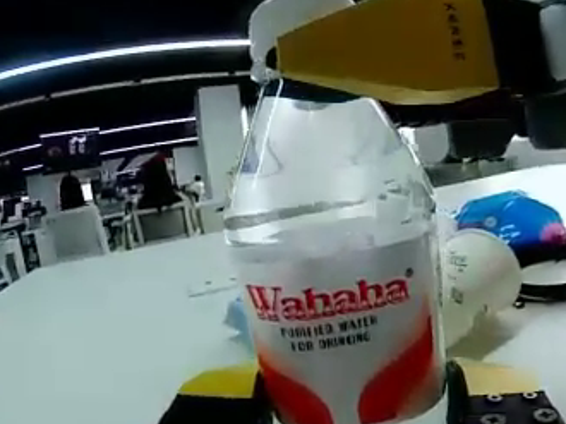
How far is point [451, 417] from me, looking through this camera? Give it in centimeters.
8.0 centimeters
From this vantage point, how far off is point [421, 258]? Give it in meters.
0.077 meters
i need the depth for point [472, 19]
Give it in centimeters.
6.5 centimeters
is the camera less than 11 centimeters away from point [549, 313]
No
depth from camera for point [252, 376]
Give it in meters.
0.098 meters
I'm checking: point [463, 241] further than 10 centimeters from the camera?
Yes
